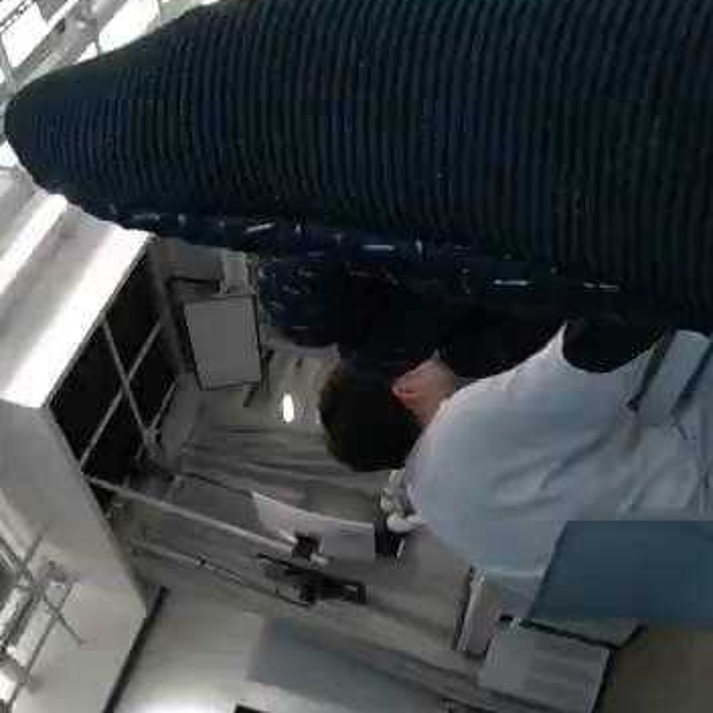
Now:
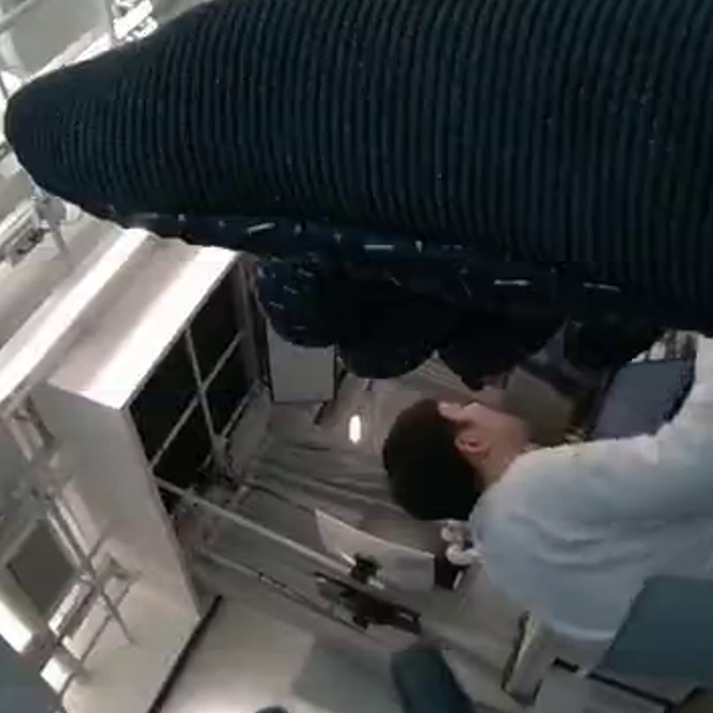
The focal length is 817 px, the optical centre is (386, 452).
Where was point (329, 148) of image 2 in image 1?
on the gripper
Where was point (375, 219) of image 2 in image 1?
on the gripper
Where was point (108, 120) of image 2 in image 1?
on the gripper
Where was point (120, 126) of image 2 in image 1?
on the gripper
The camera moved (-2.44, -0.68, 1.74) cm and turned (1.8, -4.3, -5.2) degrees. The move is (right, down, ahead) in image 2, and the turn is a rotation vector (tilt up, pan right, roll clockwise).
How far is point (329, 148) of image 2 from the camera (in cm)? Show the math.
In image 1: it moves with the camera, so can't triangulate
Depth by eye ≈ 8.1 cm
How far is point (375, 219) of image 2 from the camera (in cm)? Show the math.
In image 1: it moves with the camera, so can't triangulate
Depth by eye ≈ 8.2 cm
